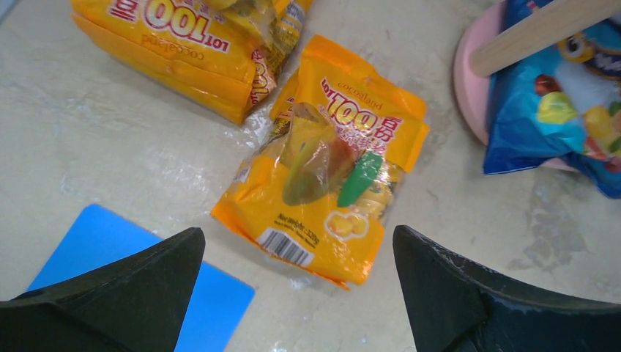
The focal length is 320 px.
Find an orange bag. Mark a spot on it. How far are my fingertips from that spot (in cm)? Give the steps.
Where the fingertips would meet: at (298, 232), depth ≈ 14.8 cm
Orange bag: at (307, 199), depth ≈ 23.3 cm
Ahead = object depth - fingertip depth = 23.3 - 14.8 = 8.5 cm
Right of the fingertips ≈ 0.2 cm
Down from the fingertips ≈ -1.0 cm
Distance = √(ahead² + right² + down²) = √(8.5² + 0.2² + (-1.0)²) = 8.6 cm
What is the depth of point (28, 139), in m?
0.252
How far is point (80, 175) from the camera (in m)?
0.259
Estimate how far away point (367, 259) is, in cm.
24.4
